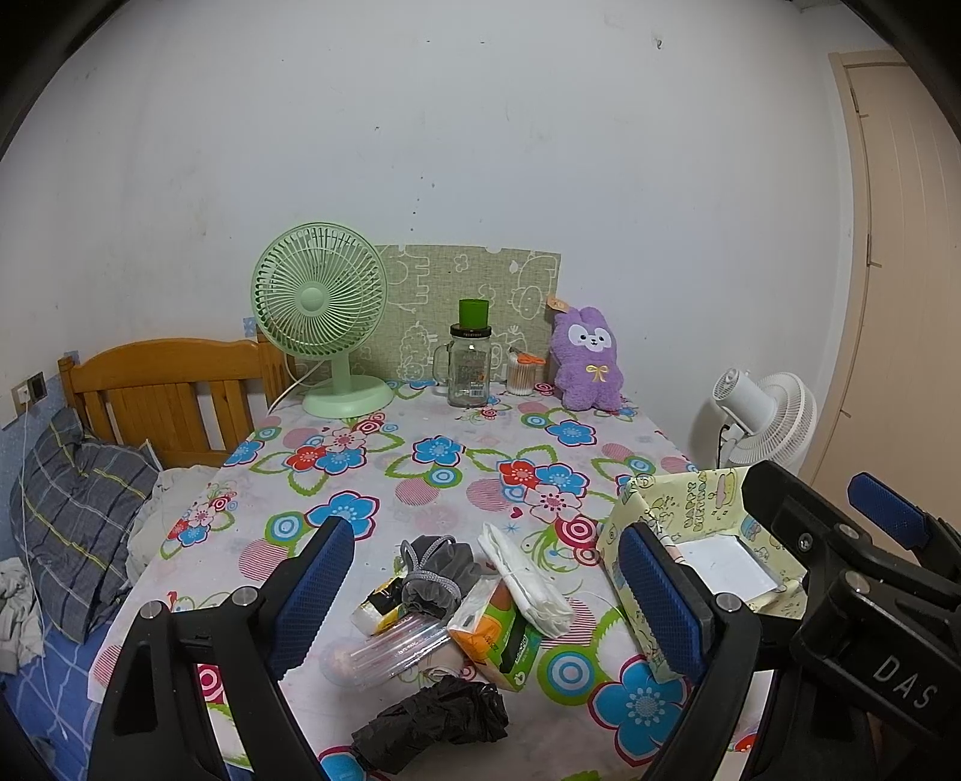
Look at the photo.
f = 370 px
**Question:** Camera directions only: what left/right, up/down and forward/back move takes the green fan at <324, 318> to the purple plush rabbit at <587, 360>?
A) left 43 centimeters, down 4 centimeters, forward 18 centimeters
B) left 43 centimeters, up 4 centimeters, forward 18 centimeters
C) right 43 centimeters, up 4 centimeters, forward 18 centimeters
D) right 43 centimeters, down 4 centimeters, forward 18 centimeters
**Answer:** D

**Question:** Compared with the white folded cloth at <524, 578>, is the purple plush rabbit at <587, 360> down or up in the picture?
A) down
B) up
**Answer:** B

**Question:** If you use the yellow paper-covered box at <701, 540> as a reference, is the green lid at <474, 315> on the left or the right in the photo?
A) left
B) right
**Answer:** A

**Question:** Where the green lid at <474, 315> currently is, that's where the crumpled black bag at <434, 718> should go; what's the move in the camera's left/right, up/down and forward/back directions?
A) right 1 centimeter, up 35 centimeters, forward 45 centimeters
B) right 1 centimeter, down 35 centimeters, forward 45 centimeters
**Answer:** A

